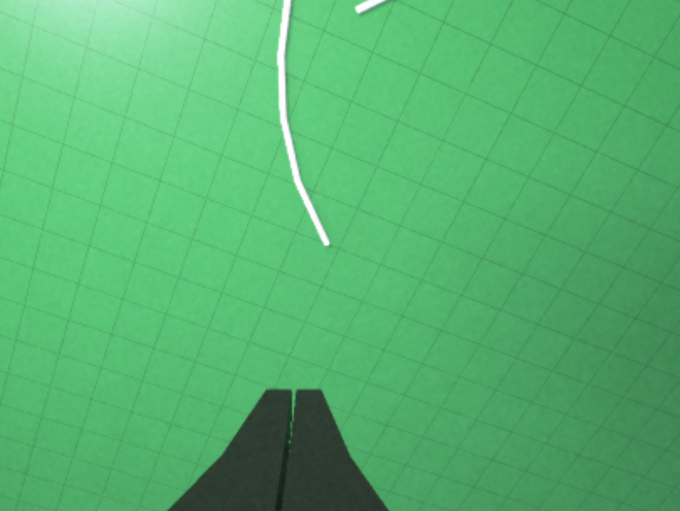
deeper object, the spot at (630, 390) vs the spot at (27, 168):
spot at (630, 390)
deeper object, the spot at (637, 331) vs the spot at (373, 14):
spot at (637, 331)
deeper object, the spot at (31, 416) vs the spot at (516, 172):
spot at (31, 416)
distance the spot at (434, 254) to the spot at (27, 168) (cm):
23
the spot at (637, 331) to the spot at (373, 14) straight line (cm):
25
